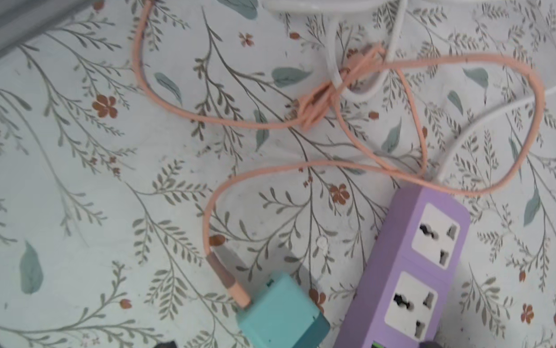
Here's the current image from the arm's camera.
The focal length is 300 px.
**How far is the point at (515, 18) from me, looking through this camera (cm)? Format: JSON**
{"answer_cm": 28.4}

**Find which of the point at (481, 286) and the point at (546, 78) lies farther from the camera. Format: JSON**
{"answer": "point at (546, 78)"}

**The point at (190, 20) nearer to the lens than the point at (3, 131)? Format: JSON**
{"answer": false}

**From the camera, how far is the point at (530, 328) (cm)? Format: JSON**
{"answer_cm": 23.3}

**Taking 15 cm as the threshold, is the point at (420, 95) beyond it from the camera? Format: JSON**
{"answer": true}

